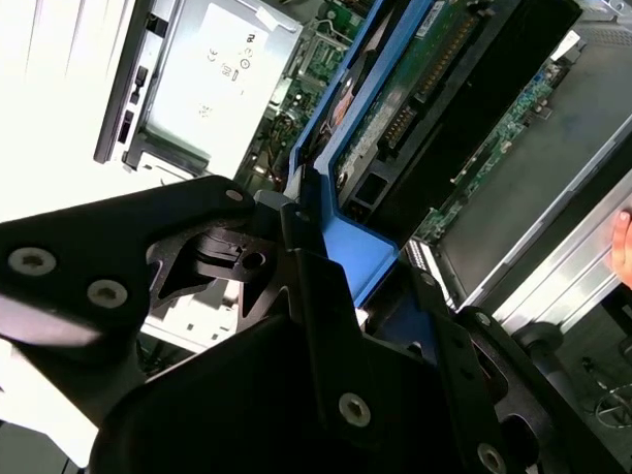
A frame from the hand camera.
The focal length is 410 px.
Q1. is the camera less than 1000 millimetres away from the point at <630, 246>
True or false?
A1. True.

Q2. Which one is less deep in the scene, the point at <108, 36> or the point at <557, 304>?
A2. The point at <108, 36>.

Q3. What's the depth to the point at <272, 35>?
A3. ~276 millimetres.

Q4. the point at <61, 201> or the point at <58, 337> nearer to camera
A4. The point at <58, 337>.

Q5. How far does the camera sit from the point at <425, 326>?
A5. ~103 millimetres.

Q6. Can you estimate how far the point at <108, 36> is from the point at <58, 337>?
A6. ~459 millimetres.

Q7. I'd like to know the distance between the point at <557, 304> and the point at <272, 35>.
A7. ~527 millimetres.

